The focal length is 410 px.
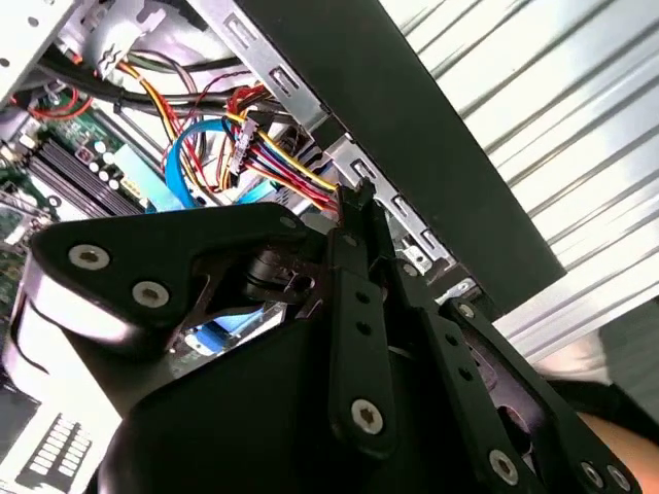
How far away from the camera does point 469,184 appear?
6.64 inches

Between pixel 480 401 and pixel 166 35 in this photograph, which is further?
pixel 166 35

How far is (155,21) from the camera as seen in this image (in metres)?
0.234

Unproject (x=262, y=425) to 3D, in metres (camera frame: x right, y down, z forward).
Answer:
(-0.010, 0.028, 0.063)

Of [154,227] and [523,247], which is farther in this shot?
[523,247]

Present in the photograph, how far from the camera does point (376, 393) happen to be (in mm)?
69

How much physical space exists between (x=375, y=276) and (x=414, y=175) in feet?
0.186

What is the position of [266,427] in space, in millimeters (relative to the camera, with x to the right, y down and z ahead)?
(-10, 29, 63)

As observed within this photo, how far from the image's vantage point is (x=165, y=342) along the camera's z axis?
0.070 metres

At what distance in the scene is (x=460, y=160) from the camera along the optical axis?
163mm

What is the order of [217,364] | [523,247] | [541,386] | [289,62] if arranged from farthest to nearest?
[523,247] > [289,62] > [541,386] > [217,364]

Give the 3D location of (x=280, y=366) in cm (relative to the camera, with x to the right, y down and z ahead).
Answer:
(-0.9, 2.3, 7.5)

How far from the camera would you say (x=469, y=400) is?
0.253 ft

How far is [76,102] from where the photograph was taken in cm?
29.2

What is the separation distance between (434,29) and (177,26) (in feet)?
0.601

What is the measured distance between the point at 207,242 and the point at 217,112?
187mm

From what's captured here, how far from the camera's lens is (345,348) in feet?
0.247

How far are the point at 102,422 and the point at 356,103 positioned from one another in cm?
12.7

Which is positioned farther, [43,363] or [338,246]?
[338,246]

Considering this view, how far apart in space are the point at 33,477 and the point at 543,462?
423 millimetres

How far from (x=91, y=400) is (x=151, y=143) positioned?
290 millimetres

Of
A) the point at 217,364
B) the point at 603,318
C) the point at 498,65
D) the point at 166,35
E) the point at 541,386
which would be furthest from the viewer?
the point at 603,318

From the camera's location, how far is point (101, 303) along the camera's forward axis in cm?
6.5
